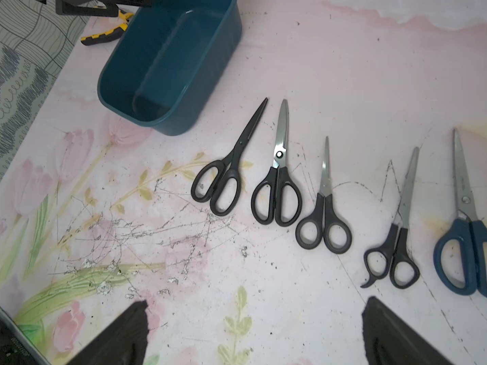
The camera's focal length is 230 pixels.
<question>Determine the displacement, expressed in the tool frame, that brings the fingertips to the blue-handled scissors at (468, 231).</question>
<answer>You'd move 22.0 centimeters to the right, 6.0 centimeters down and 12.9 centimeters forward.</answer>
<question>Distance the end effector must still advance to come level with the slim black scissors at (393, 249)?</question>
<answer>Approximately 13.4 centimeters.</answer>
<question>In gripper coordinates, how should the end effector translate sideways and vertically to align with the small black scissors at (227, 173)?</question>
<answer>Aligning the claw with the small black scissors at (227, 173) in gripper coordinates takes 3.8 centimeters to the left and 4.7 centimeters down.</answer>
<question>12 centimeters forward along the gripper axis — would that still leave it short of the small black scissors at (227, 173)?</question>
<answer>Yes</answer>
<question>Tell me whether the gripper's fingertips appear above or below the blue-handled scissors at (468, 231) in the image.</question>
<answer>The gripper's fingertips appear below the blue-handled scissors at (468, 231) in the image.</answer>
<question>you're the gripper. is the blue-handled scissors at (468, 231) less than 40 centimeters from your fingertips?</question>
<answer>Yes</answer>
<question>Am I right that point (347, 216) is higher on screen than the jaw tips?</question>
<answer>Yes.</answer>
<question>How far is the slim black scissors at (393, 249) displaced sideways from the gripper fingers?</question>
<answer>15.4 centimeters to the right, roughly.</answer>
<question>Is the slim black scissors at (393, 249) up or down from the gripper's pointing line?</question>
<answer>For pointing at the slim black scissors at (393, 249), the required vertical shift in the tool frame is down.</answer>
